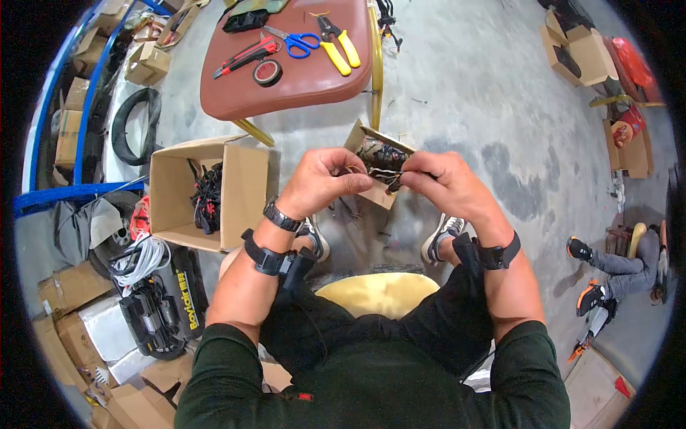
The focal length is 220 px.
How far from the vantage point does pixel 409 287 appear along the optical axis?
522mm

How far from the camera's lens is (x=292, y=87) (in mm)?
330

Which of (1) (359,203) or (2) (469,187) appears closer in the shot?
(2) (469,187)

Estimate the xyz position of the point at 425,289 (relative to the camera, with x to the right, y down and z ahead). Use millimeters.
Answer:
(197, 183, 521)

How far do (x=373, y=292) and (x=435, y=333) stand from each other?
189mm

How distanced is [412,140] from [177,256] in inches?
41.03

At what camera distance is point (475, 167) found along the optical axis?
723 millimetres

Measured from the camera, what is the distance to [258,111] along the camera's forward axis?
1.168 feet

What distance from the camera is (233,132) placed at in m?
0.815

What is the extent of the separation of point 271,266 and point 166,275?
748 mm

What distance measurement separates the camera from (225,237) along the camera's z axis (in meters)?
0.542

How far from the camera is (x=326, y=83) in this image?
0.324m

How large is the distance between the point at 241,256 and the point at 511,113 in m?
1.079

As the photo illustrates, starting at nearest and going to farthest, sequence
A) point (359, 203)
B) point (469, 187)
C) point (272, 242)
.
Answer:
point (469, 187) → point (272, 242) → point (359, 203)

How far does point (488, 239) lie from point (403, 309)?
32.0 cm

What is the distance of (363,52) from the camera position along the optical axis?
30.5 cm

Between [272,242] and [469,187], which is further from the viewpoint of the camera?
[272,242]

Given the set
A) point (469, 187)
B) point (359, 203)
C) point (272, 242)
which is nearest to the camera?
point (469, 187)

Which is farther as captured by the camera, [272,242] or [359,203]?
[359,203]

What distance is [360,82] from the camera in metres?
0.339

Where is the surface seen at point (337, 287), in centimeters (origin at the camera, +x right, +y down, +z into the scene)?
(-2.8, 17.7, 54.2)

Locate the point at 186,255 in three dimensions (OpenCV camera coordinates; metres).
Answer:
(-0.714, 0.165, 0.767)

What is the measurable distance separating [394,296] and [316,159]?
39.6cm
